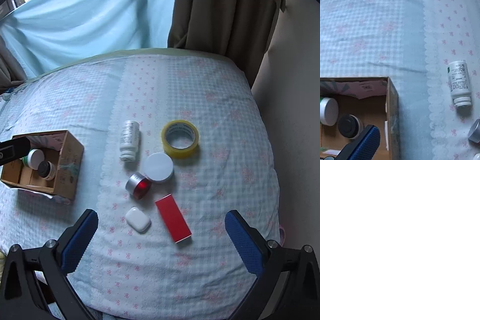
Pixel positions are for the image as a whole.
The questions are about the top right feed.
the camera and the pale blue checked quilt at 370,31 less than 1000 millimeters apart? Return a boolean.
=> true
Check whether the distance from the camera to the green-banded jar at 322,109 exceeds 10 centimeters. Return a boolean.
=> true
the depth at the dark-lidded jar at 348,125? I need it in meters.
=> 0.326
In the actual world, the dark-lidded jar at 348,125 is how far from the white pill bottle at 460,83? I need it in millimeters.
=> 256
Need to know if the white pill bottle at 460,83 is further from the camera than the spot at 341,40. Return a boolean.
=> false
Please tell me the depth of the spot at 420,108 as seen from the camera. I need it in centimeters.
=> 35.9
